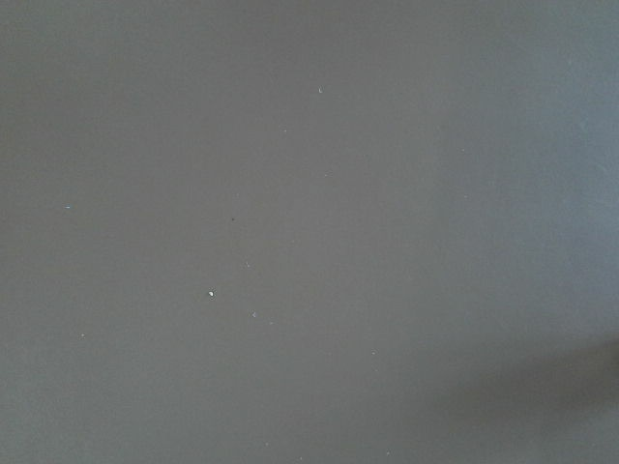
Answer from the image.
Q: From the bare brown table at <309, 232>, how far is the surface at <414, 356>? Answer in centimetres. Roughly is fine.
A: They're about 13 centimetres apart.
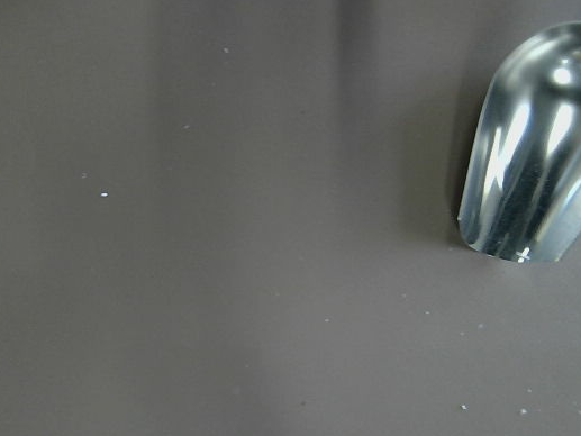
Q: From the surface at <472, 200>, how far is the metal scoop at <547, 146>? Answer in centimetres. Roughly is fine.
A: They're about 6 centimetres apart.
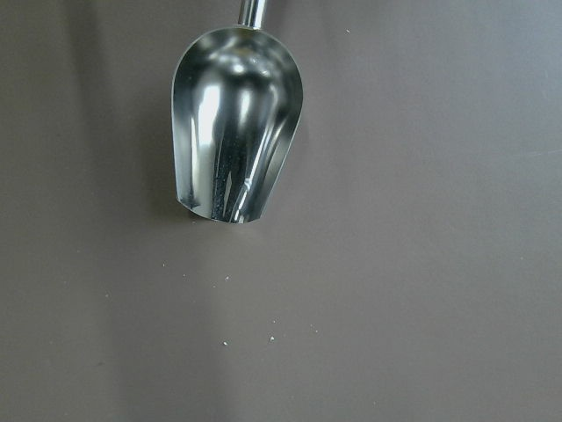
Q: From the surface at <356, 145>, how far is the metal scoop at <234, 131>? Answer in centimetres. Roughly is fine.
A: They're about 10 centimetres apart.
